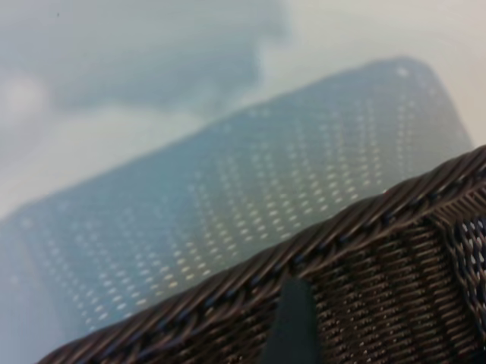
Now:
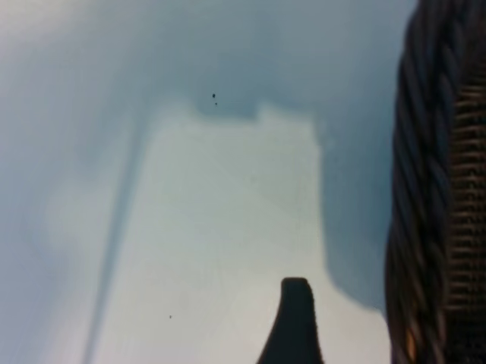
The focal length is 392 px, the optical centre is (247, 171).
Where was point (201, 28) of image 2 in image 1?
out of view
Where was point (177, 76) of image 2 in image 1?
out of view
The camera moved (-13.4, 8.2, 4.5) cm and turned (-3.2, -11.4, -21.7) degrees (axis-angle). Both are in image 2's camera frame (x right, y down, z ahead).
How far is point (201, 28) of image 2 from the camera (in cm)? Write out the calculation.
Same point in image 1: out of view, so can't triangulate
Depth ~ 22.0 cm
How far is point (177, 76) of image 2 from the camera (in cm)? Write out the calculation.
Same point in image 1: out of view, so can't triangulate
Depth ~ 22.0 cm
